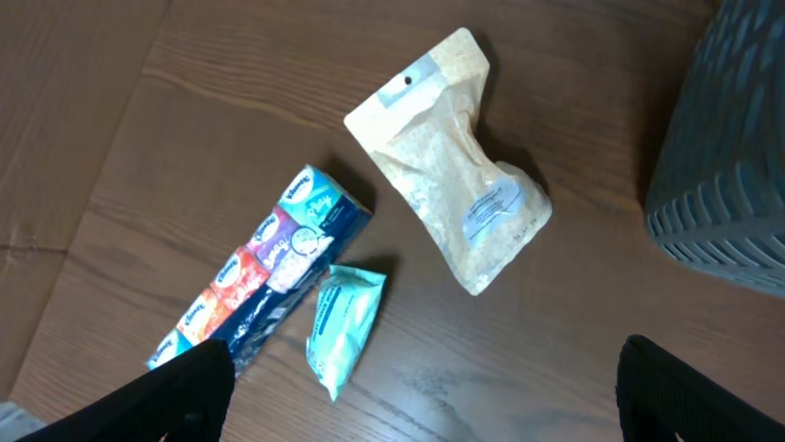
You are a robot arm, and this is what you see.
Q1. If the teal packet seen at (350, 290) is tapped gently on its left side as the camera sees it, so it shifts a bit, are the beige pouch and the teal packet seen at (350, 290) closer together or further apart afterwards?
A1. Closer together

Q2. Should the camera swing right or left to carry the colourful tissue pack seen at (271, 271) away from the centre of the view?
A2. Right

Q3. Shifting the beige pouch which way, left or right in the camera view, would widen the horizontal gap between it and the colourful tissue pack?
A3. Right

Q4. If the photo were a map with north at the top, would the teal packet seen at (350, 290) be south of the beige pouch?
A4. Yes

